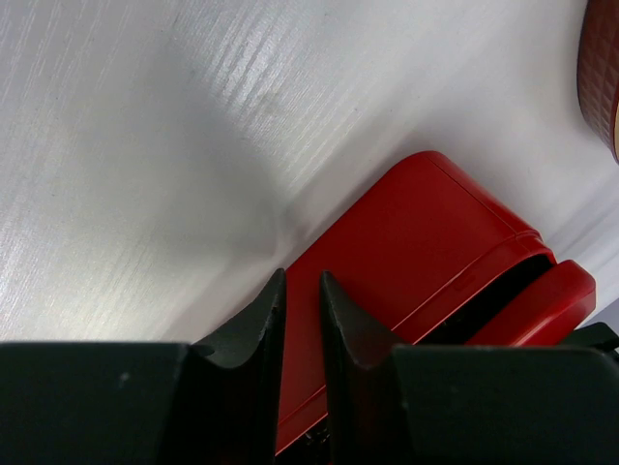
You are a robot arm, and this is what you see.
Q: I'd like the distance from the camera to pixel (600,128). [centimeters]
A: 17.6 centimeters.
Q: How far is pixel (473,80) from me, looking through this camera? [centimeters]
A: 14.0 centimeters.
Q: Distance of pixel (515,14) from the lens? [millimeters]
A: 129 millimeters.
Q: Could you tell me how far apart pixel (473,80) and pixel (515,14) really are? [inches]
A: 0.9 inches.
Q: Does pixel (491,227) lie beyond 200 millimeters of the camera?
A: No.
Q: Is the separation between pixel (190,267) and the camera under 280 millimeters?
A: Yes.
